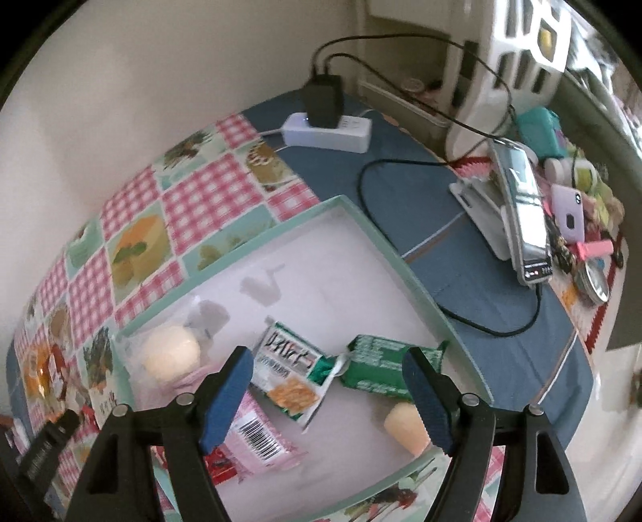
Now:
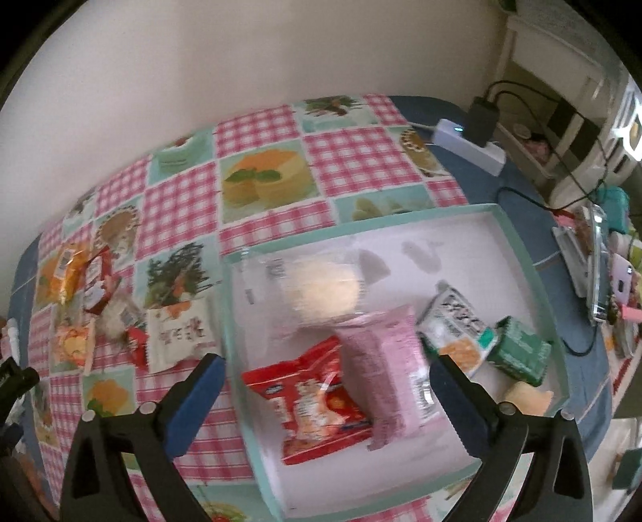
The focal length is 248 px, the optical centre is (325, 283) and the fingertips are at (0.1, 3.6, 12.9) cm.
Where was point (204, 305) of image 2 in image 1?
[114, 380]
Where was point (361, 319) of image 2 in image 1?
[190, 377]
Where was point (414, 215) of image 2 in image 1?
[248, 245]
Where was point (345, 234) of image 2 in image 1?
[186, 293]
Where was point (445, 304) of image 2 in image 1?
[269, 344]
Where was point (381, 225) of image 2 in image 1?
[216, 270]
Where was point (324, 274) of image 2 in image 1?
[154, 346]
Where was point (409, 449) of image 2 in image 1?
[286, 480]
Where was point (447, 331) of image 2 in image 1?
[274, 372]
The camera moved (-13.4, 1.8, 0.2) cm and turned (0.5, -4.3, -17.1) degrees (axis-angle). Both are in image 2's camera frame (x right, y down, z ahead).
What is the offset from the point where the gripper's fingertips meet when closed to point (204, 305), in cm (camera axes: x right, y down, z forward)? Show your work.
Match in image 1: (114, 380)
Lens distortion: too large to triangulate
Depth by eye ≈ 19.6 cm
Right of the camera ≈ -10.5 cm
Down from the camera ≈ 2.0 cm
Offset = (right, down, depth) − fingertips = (-10.5, 2.0, 19.6) − (0.1, 3.6, 12.9) = (-10.6, -1.6, 6.7) cm
Would closing now pinch that exact spot? no
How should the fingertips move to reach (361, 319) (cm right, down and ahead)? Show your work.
Match in image 1: (190, 377)
Lens distortion: too large to triangulate
Depth by eye ≈ 16.5 cm
Right of the camera = (x − centre x) × depth / focal length = (361 − 325) × 16.5 / 248 = 2.4 cm
Down from the camera = (y − centre y) × depth / focal length = (319 − 283) × 16.5 / 248 = 2.4 cm
Offset = (right, down, depth) − fingertips = (2.4, 2.4, 16.5) − (0.1, 3.6, 12.9) = (2.3, -1.2, 3.6) cm
Would closing now pinch that exact spot? no
